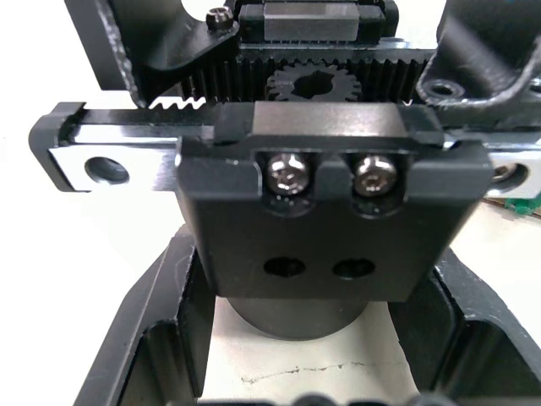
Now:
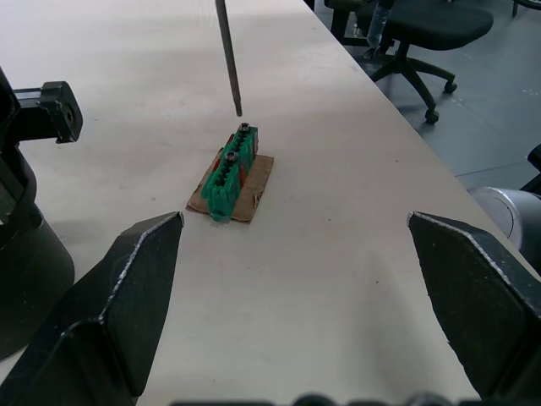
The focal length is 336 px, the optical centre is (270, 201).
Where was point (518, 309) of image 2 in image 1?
on the gripper
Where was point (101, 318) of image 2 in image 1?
on the gripper
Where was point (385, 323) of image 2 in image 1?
out of view
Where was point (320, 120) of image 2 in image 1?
out of view
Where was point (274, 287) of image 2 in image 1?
out of view
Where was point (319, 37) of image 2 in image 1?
out of view
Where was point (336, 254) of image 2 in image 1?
out of view
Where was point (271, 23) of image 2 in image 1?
out of view
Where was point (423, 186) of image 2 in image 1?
out of view
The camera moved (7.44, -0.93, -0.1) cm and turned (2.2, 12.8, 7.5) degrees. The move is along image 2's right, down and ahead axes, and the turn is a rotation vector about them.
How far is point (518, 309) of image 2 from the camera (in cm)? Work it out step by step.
Same point in image 1: it moves with the camera, so can't triangulate
Estimated depth ≈ 5.8 cm
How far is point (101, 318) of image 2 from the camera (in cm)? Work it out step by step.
Same point in image 1: it moves with the camera, so can't triangulate
Estimated depth ≈ 5.5 cm
